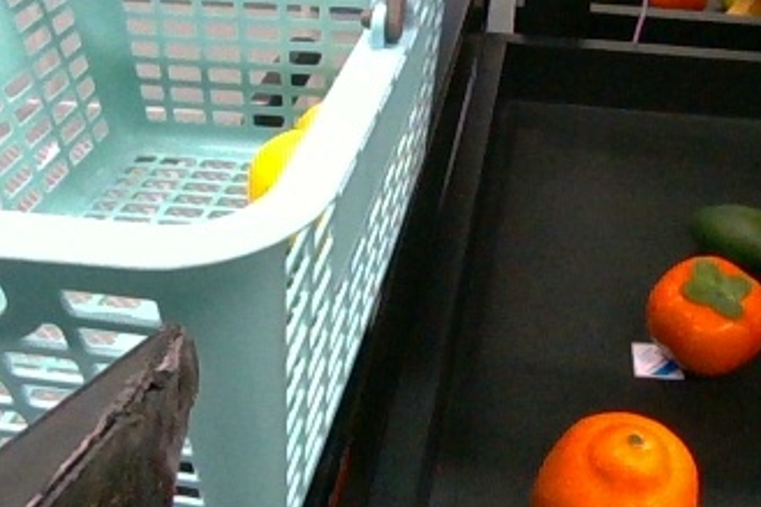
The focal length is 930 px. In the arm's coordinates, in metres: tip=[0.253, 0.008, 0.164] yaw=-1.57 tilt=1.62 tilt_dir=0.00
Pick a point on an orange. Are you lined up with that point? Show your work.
Orange: pixel (616, 482)
Going straight down, the gripper lands: below the picture
Error right in the picture ≈ 0.075 m
Error up in the picture ≈ 0.274 m
Picture right, in the arm's axes = (cos(yaw), sin(yaw)) = (cos(-1.57), sin(-1.57)) = (0.001, -1.000)
Picture up, in the arm's axes = (-sin(yaw), cos(yaw)) = (1.000, 0.001)
Move = error right × picture right + error up × picture up = 0.075 × (0.001, -1.000) + 0.274 × (1.000, 0.001) = (0.274, -0.075) m
Goal = tip + move = (0.253, 0.008) + (0.274, -0.075) = (0.527, -0.067) m
Distance to move = √(0.274² + (-0.075)²) = 0.284 m
Lined up (within 0.02 m)? 0.284 ≥ 0.02, so no
